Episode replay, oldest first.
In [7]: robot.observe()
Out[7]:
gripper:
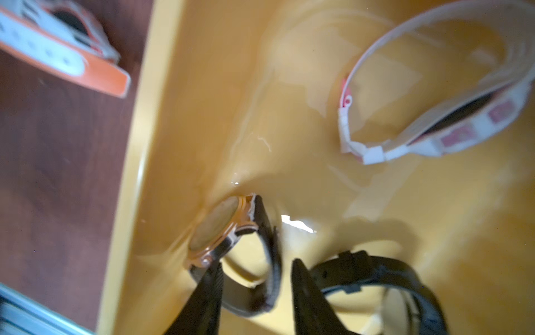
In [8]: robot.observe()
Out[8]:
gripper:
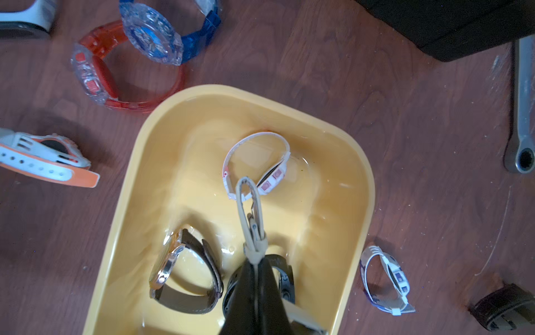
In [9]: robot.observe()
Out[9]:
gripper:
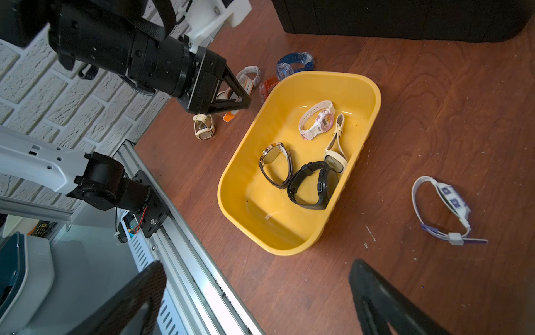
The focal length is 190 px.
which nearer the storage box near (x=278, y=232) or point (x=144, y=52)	Point (x=144, y=52)
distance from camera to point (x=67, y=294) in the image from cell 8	164 millimetres
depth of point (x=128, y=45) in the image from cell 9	190 millimetres
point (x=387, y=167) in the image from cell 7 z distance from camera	101 millimetres
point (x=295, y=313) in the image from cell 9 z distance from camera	234 millimetres
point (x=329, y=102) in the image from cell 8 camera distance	199 millimetres
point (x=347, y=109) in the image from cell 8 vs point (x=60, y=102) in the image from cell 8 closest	Point (x=60, y=102) in the image from cell 8
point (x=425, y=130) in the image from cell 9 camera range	246 millimetres
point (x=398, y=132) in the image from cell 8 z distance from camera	218 millimetres
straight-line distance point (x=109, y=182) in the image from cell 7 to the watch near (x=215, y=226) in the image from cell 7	80 millimetres
